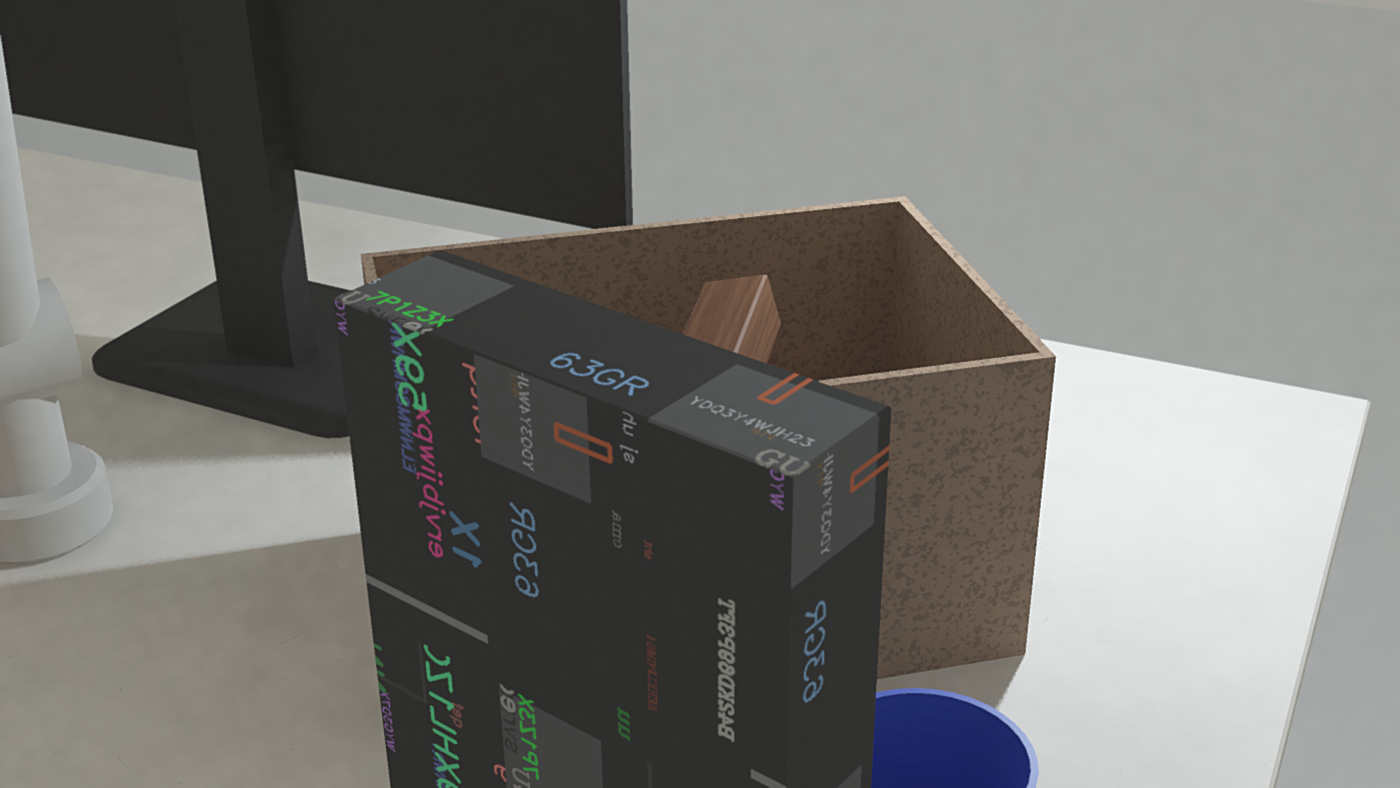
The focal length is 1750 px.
Operator: In terms of distance to the camera, which is greater: point <313, 384> or point <800, 273>?
Robot: My answer is point <313, 384>.
Operator: In terms of distance to the camera, which is greater: point <745, 203> or the monitor at <334, 112>?
Robot: My answer is point <745, 203>.
Operator: In terms of distance to the camera, which is greater: point <612, 582> or point <309, 101>?
Robot: My answer is point <309, 101>.
Operator: Please compute the straight-line distance between point <655, 283> and the monitor at <334, 112>.
Robot: I'd say 25.4 cm.
